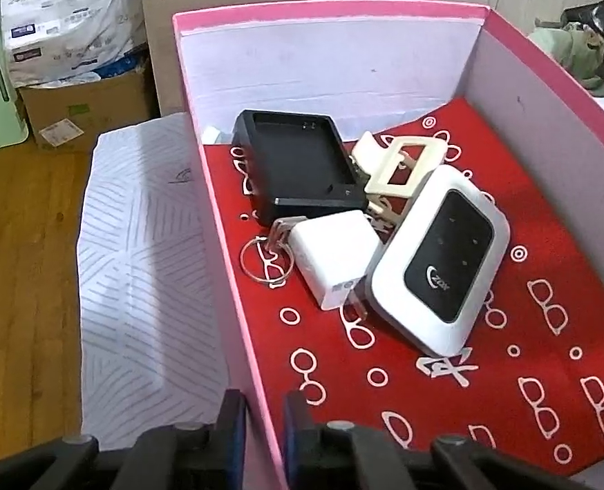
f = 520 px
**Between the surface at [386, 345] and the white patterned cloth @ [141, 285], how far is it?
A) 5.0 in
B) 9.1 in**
A

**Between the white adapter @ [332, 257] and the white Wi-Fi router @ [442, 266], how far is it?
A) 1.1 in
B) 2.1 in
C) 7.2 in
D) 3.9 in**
B

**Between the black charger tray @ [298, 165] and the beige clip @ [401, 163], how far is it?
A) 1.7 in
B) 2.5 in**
B

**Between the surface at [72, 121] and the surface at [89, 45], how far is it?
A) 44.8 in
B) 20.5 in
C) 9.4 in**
C

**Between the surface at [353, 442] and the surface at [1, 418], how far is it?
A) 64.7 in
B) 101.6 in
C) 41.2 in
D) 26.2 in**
C

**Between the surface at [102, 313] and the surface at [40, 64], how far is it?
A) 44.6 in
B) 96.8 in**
A

